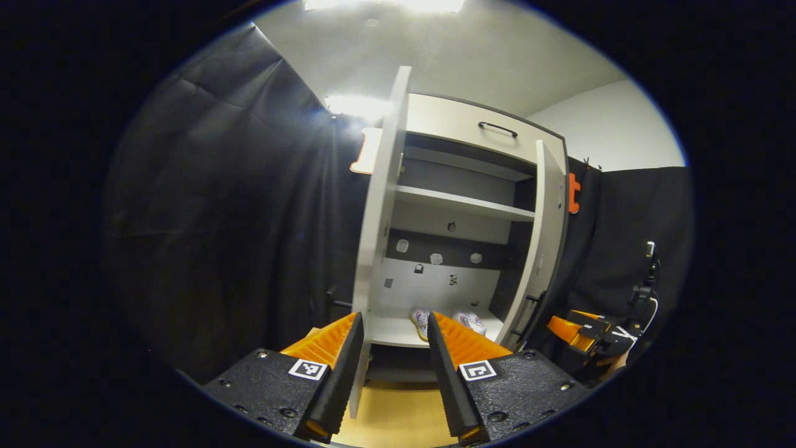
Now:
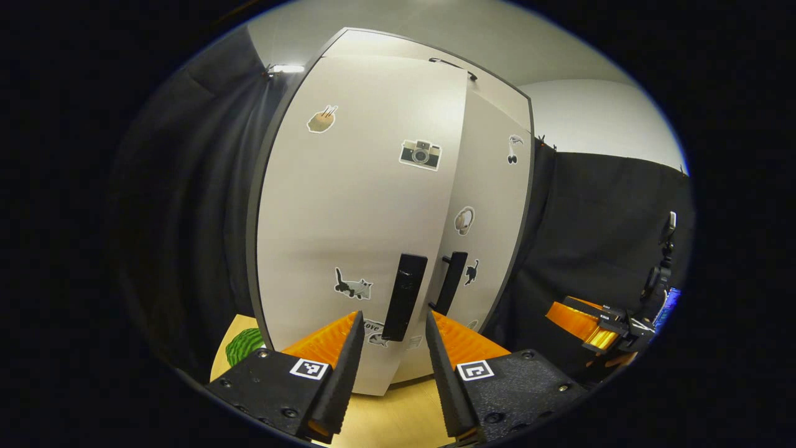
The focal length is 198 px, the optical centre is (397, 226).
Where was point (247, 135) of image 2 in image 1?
[327, 176]
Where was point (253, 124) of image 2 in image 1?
[331, 166]
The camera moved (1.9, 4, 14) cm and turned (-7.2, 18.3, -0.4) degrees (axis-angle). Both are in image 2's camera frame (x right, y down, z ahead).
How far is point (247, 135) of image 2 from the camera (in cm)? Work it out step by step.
In image 1: (327, 176)
Lens distortion: too large to triangulate
Estimated depth ≈ 53.0 cm
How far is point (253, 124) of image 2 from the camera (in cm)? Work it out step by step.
In image 1: (331, 166)
Lens distortion: too large to triangulate
Estimated depth ≈ 53.4 cm
